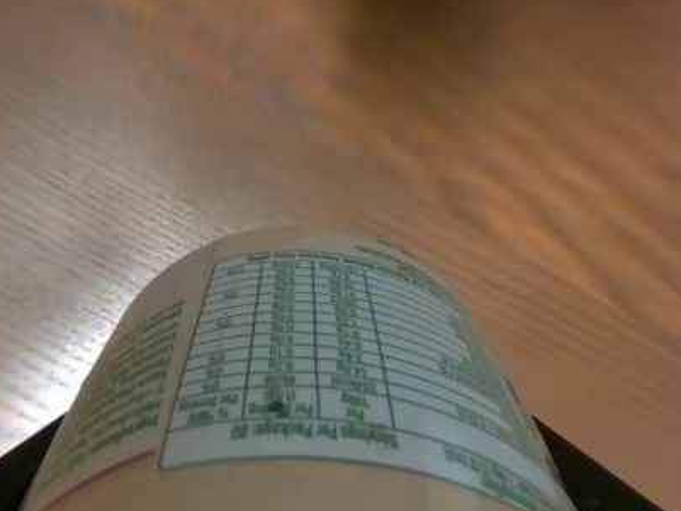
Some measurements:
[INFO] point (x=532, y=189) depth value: 9.0 inches
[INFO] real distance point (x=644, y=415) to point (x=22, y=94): 12.0 inches
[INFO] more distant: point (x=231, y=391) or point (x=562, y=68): Point (x=562, y=68)
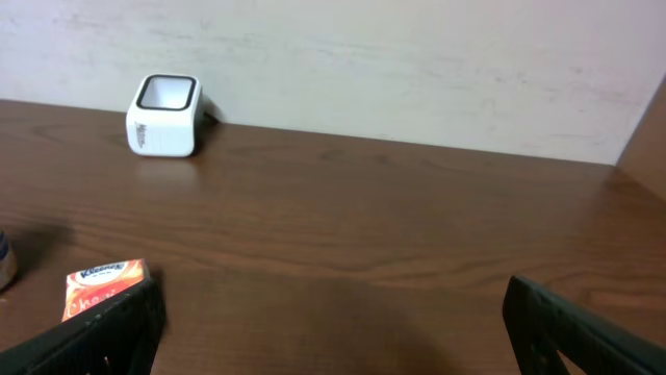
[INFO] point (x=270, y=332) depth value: 10.5 inches
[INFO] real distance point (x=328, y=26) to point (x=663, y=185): 23.7 inches
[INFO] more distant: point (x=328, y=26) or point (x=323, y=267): Point (x=328, y=26)
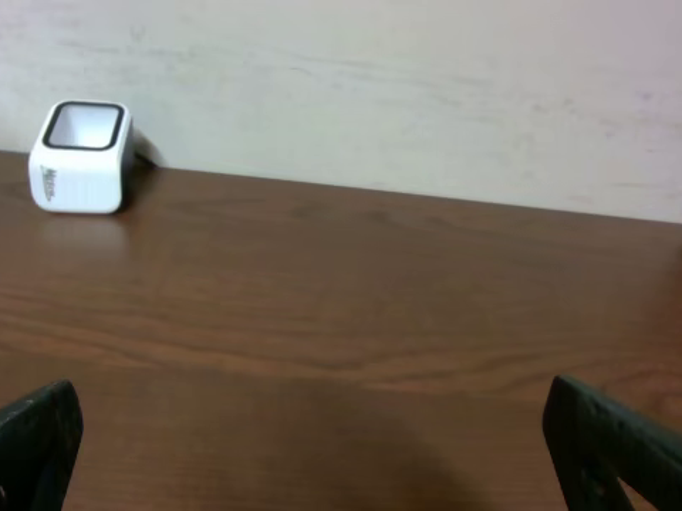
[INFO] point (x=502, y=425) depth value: 12.4 inches
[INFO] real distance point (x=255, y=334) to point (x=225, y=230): 6.4 inches
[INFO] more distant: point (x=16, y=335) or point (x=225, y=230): Point (x=225, y=230)
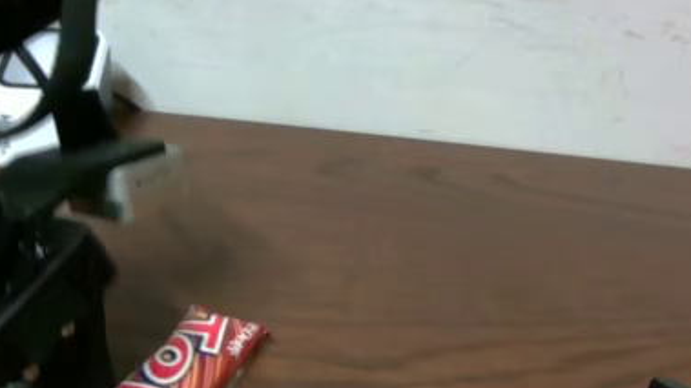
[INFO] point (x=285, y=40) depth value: 22.7 inches
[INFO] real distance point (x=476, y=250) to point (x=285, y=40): 10.9 inches
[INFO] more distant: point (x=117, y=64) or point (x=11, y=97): Point (x=117, y=64)
